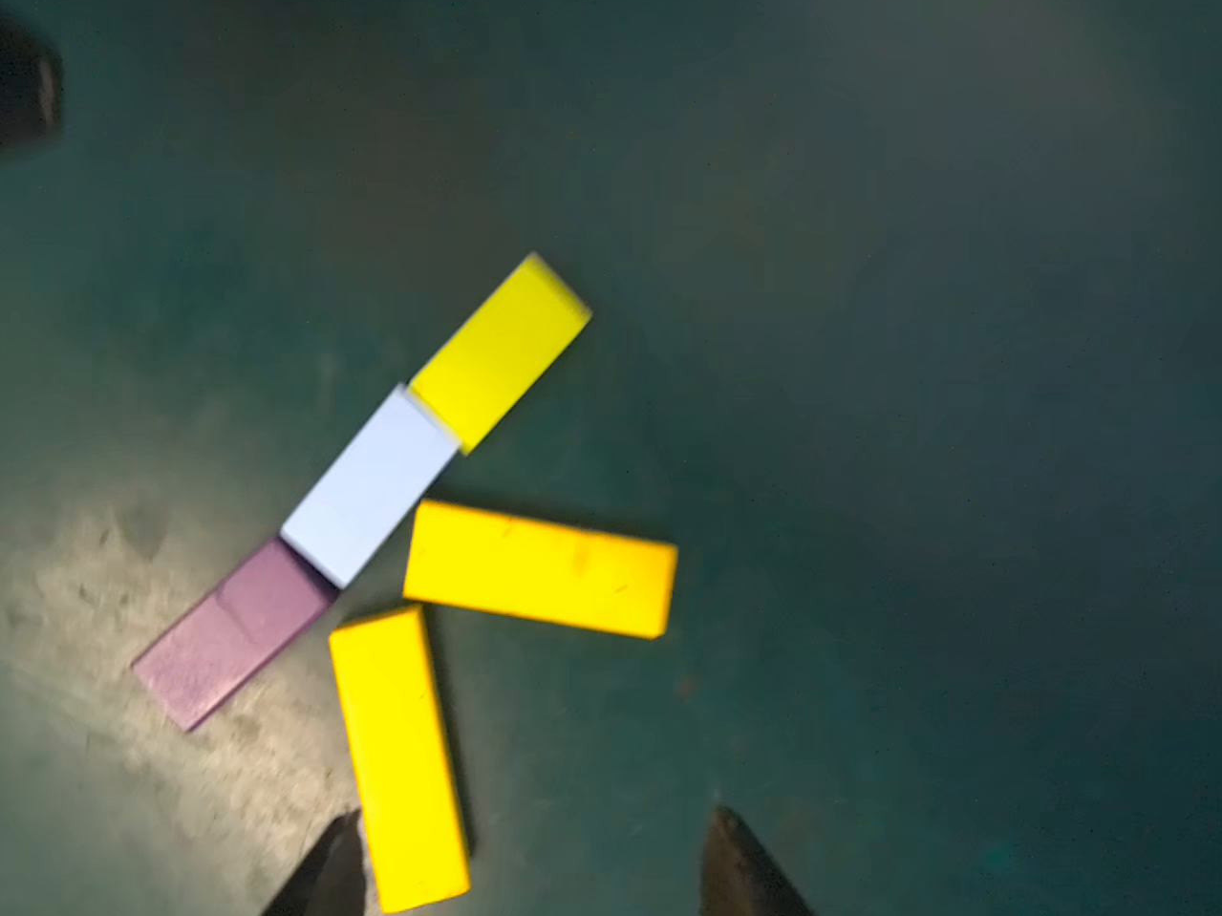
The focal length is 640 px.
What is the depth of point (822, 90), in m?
0.238
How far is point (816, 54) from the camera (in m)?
0.238
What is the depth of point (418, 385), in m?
0.211
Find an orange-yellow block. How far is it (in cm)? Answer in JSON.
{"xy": [403, 756], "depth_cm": 21.4}
